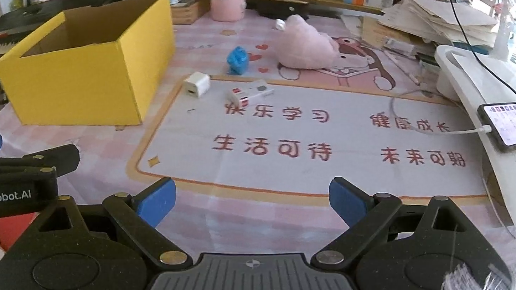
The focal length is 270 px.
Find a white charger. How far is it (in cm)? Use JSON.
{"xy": [197, 84], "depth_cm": 35.1}
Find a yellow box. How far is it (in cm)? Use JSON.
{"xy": [83, 69], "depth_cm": 26.2}
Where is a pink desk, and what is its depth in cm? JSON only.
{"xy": [261, 222], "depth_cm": 22.7}
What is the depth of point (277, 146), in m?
0.297
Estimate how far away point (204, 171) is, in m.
0.270
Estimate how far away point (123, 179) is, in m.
0.257
